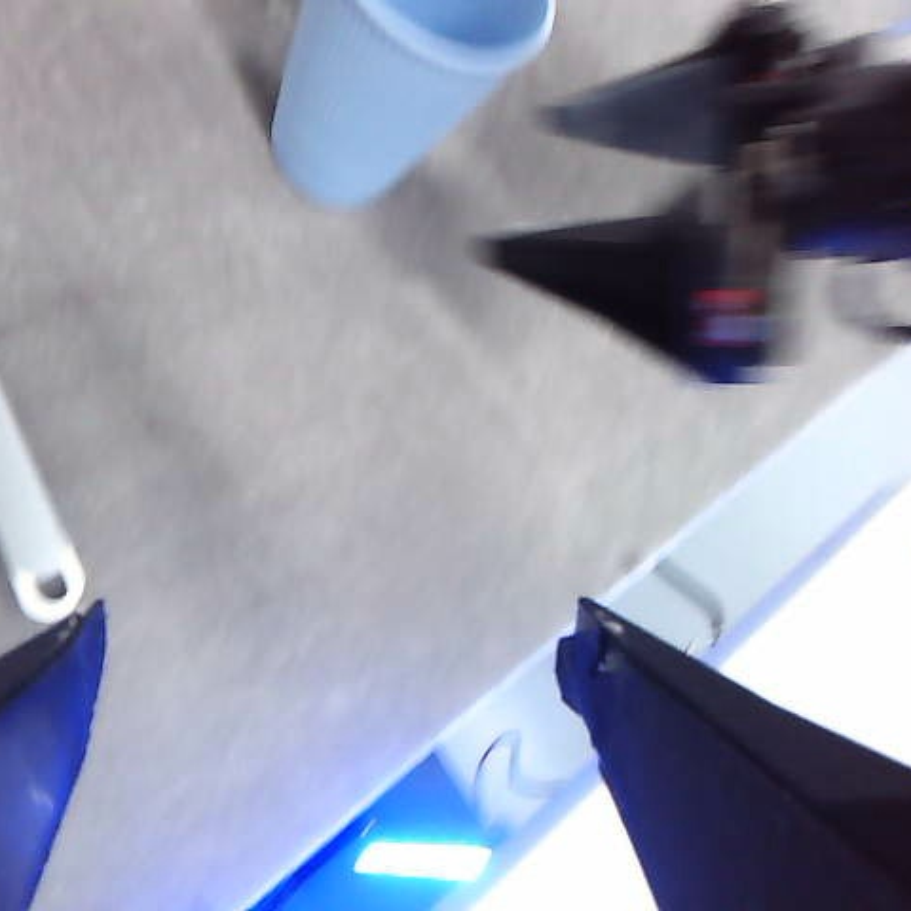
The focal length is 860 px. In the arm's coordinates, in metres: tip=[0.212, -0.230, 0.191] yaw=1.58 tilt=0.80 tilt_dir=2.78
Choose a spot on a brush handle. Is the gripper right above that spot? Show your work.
Brush handle: at (31, 539)
Going straight down, the gripper lands at: (151, 741)
Offset right in the image ≈ -0.044 m
Offset up in the image ≈ 0.063 m
Image right, in the arm's axes = (cos(yaw), sin(yaw)) = (cos(1.58), sin(1.58)) = (-0.009, 1.000)
Image up, in the arm's axes = (-sin(yaw), cos(yaw)) = (-1.000, -0.009)
Move = offset right × image right + offset up × image up = -0.044 × (-0.009, 1.000) + 0.063 × (-1.000, -0.009) = (-0.063, -0.045) m
Target = tip + move = (0.212, -0.230) + (-0.063, -0.045) = (0.149, -0.275) m
Distance to move = √((-0.063)² + (-0.045)²) = 0.077 m
Lined up (within 0.02 m)? 0.077 ≥ 0.02, so no
